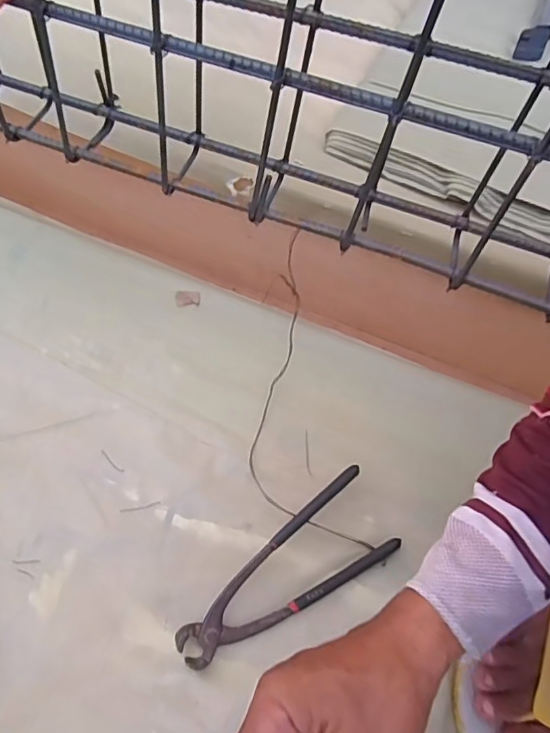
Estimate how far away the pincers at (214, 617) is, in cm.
45.4
